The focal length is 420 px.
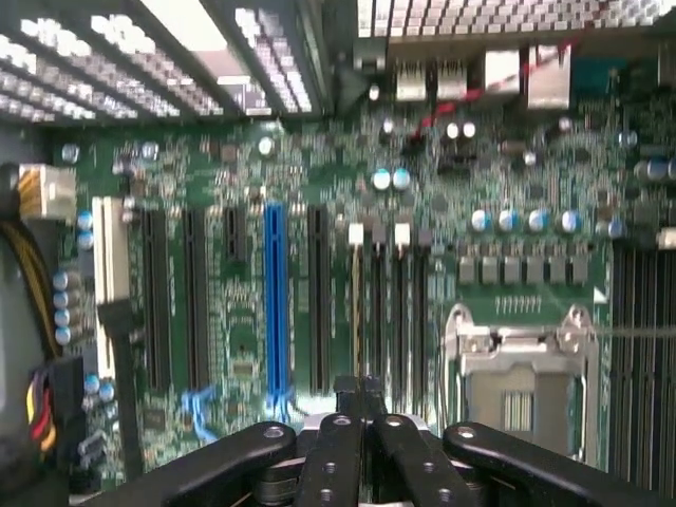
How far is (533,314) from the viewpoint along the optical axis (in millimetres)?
197

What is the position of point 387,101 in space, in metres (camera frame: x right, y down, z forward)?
(0.024, -0.074, 0.195)

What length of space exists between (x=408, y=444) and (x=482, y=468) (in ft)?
0.058

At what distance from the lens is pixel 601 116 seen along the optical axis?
0.192 meters

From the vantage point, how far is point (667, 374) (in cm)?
19.3

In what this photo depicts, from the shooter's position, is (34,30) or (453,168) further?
(453,168)

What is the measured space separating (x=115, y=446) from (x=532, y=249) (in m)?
0.232

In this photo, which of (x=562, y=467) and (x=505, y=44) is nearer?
(x=562, y=467)

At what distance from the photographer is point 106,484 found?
21.5 cm

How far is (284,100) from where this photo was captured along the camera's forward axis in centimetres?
17.5

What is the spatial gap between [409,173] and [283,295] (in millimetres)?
83

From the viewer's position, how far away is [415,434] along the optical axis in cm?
10.0

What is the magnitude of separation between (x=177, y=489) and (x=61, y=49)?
5.09 inches

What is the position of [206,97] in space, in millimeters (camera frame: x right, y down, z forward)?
(-54, -66, 171)

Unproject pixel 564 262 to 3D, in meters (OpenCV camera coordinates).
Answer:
(0.105, 0.002, 0.190)

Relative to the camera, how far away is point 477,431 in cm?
10.1

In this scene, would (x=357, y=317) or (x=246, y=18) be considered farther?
(x=357, y=317)

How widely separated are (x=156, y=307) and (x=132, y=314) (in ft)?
0.036

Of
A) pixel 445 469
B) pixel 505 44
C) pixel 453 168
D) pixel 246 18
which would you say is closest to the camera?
pixel 445 469

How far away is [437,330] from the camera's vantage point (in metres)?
0.200

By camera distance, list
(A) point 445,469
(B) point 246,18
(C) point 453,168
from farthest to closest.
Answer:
(C) point 453,168
(B) point 246,18
(A) point 445,469

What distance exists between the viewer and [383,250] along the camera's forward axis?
0.194 meters

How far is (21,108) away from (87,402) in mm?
138
